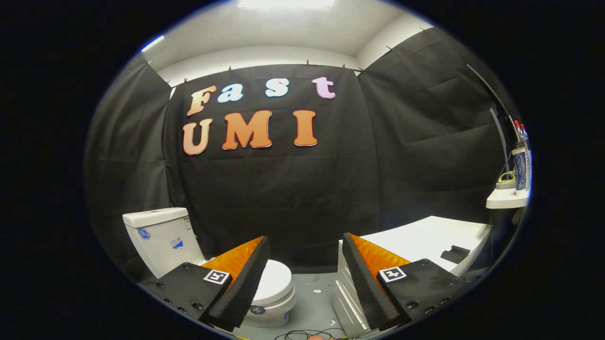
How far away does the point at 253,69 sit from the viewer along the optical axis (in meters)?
1.127

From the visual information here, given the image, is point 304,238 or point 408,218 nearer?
point 408,218

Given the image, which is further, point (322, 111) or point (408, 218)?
point (322, 111)

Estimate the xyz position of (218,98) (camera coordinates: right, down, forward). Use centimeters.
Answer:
(-82.5, -82.4, 108.8)

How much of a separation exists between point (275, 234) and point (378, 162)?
1057 mm

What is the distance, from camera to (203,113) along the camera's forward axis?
107.1cm

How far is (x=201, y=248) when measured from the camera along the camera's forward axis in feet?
3.608

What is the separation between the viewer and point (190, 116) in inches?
41.72

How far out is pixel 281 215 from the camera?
3.692 ft

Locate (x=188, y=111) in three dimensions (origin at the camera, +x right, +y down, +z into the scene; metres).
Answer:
(-1.176, -0.741, 1.057)

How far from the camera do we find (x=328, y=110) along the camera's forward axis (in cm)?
116.3

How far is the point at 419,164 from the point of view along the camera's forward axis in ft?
2.674

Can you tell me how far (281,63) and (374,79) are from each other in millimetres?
952

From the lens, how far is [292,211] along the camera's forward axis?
1.131 m

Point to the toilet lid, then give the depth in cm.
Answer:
[273, 282], 47.5 cm

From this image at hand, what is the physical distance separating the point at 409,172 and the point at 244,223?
1.304m

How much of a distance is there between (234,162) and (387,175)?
1191mm
